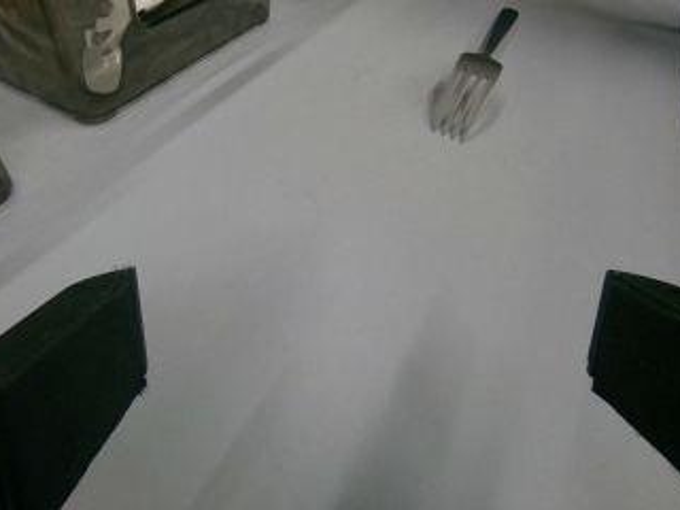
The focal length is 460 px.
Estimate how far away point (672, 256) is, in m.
0.207
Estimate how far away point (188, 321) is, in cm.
15.3
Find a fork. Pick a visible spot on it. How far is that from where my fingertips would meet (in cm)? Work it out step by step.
Where the fingertips would meet: pixel (364, 285), depth ≈ 11.4 cm
Fork: pixel (477, 69), depth ≈ 24.6 cm
Ahead = object depth - fingertip depth = 24.6 - 11.4 = 13.2 cm
Right of the fingertips ≈ 7.2 cm
Down from the fingertips ≈ -10.7 cm
Distance = √(ahead² + right² + down²) = √(13.2² + 7.2² + (-10.7)²) = 18.5 cm
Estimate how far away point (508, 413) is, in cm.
14.9
